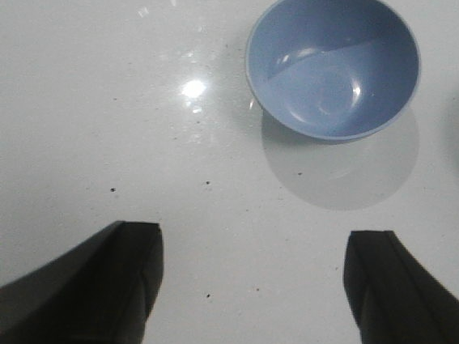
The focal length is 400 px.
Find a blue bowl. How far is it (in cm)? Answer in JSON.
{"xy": [333, 57], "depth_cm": 36.1}
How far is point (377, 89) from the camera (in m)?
0.336
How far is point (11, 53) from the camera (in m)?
0.373
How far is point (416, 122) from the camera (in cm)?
34.7
